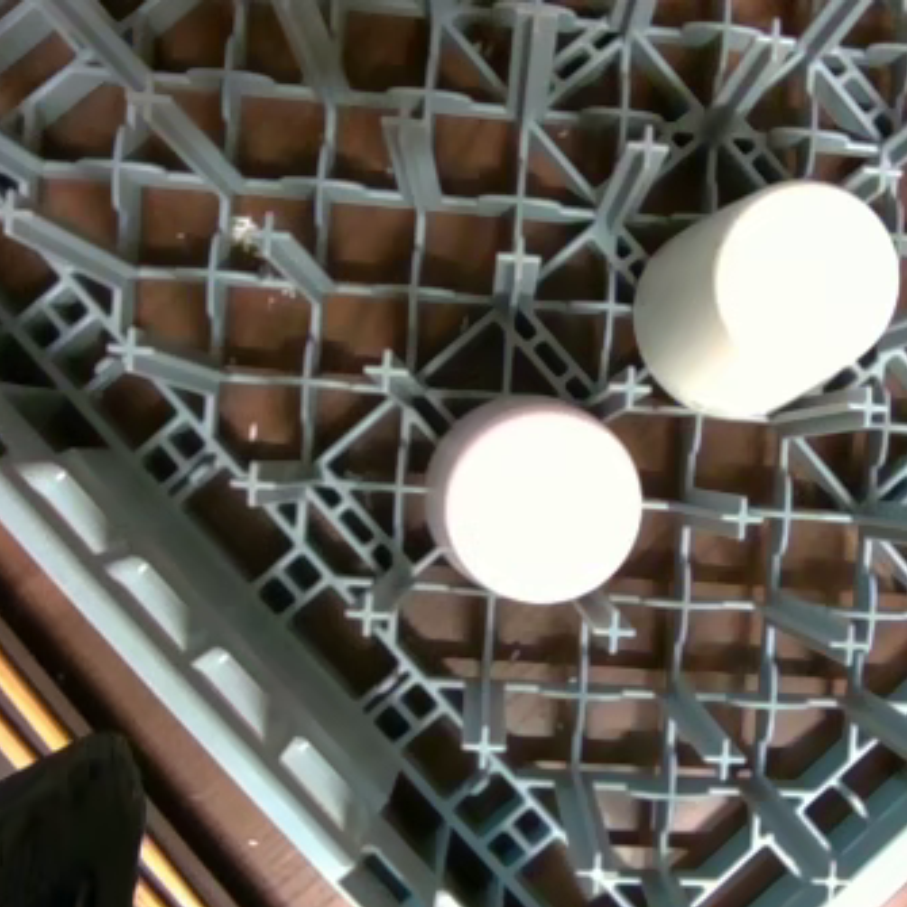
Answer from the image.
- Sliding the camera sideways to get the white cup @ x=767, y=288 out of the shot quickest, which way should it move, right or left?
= left
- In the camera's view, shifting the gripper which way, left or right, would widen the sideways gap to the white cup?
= left
